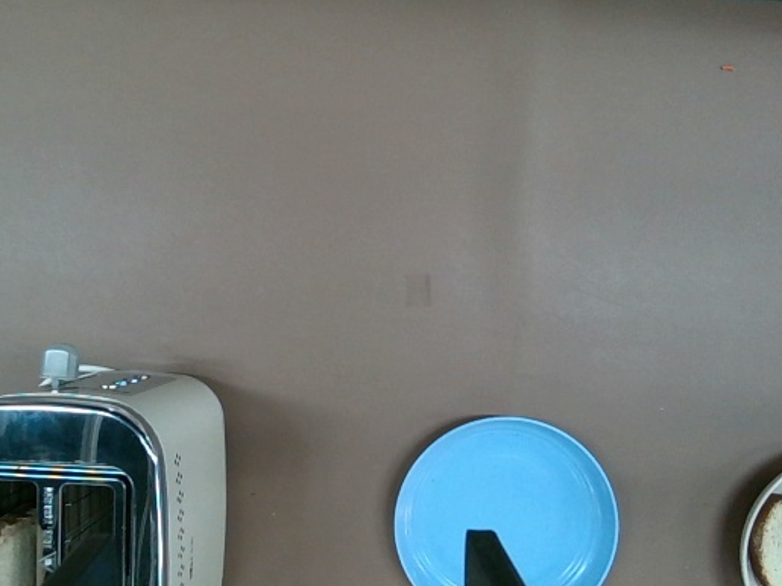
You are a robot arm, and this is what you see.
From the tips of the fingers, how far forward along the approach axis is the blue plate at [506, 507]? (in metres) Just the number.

0.363

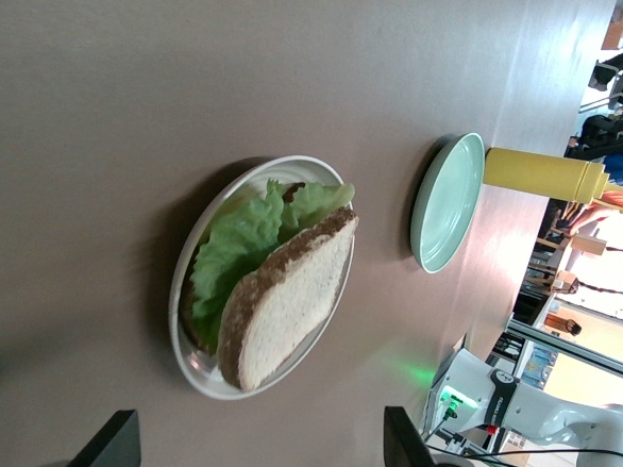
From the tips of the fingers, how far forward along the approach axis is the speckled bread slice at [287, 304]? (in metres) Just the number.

0.107

